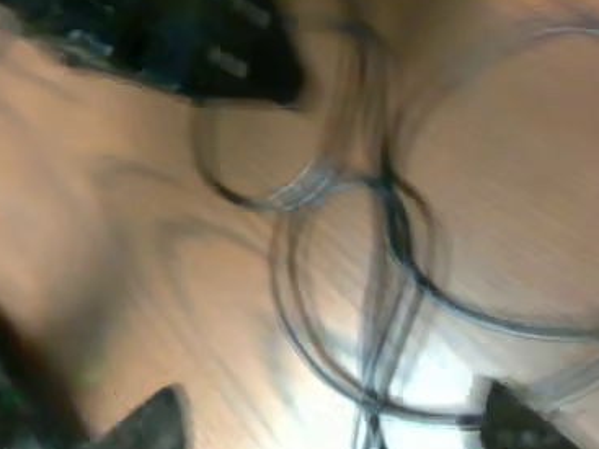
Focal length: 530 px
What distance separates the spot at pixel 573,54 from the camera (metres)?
0.249

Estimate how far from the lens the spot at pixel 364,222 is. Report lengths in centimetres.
29.5

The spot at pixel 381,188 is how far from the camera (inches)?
11.5

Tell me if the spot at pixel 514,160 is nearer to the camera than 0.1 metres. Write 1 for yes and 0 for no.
0

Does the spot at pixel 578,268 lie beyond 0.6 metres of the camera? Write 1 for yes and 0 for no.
0

